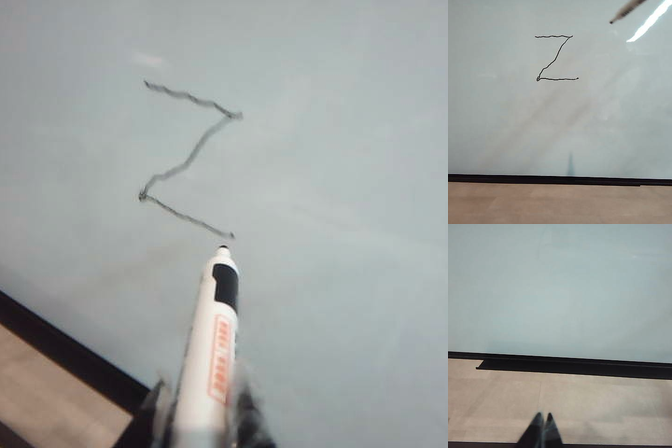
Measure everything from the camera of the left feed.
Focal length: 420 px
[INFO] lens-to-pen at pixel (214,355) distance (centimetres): 10.5
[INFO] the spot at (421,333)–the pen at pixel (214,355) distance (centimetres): 24.8
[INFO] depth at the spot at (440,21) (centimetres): 26.7
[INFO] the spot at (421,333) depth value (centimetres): 30.1
